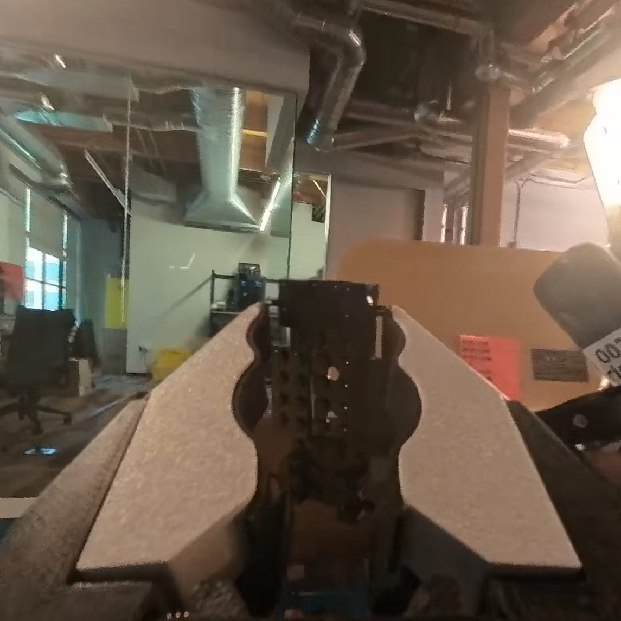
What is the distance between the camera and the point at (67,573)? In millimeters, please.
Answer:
60 mm.
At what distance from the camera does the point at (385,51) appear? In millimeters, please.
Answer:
Roughly 3374 mm from the viewpoint.
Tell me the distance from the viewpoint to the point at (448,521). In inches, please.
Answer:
That's 2.5 in.
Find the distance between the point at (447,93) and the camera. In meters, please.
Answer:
3.436 m.
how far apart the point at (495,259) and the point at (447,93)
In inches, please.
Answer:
~132.1 in
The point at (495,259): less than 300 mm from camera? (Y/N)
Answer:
N
